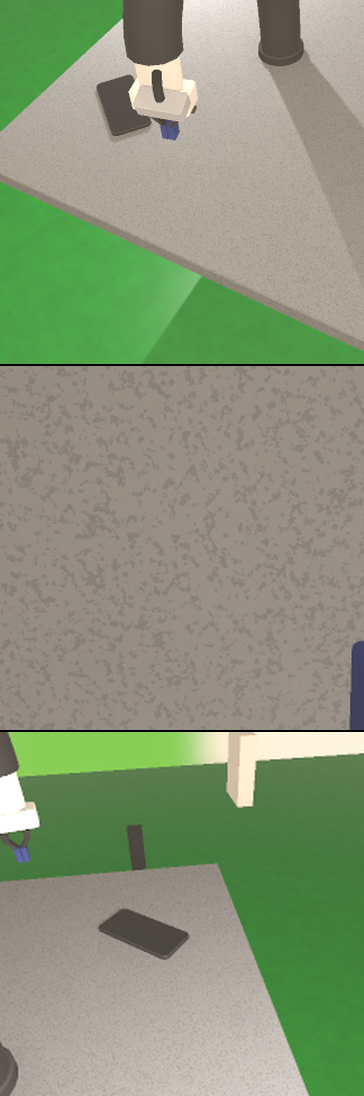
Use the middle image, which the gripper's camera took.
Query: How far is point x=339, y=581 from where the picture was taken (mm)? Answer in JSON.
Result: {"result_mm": 224}
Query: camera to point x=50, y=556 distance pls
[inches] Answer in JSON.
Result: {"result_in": 9.1}
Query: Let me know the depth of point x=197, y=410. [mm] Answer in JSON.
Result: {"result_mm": 215}
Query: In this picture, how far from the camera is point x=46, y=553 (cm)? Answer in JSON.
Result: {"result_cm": 23.1}
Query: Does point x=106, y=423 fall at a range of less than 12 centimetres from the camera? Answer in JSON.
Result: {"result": false}
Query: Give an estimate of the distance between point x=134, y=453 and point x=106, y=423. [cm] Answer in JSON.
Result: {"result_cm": 1.2}
